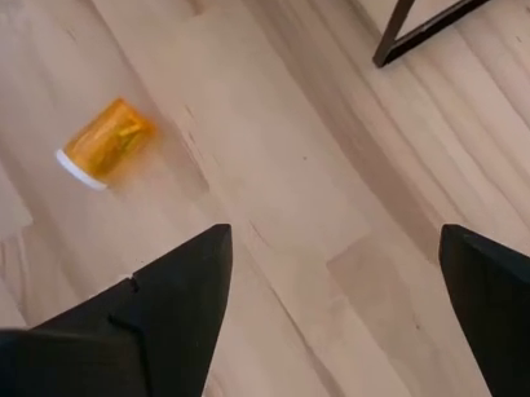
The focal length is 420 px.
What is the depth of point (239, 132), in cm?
36.1
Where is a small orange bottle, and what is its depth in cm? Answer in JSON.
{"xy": [116, 133], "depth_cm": 33.0}
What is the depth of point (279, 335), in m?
0.340
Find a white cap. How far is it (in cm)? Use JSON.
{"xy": [65, 160], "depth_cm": 31.3}
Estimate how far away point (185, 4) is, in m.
0.376
